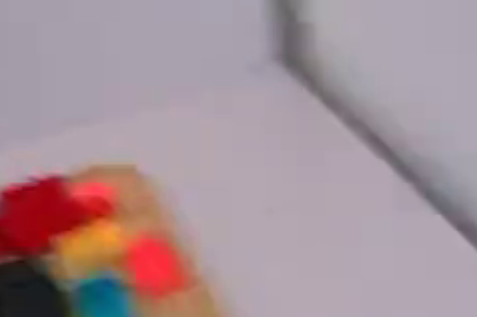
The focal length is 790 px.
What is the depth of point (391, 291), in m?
0.516
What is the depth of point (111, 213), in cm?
64.9
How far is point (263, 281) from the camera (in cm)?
55.1
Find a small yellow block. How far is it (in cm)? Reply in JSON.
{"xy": [93, 245], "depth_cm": 60.0}
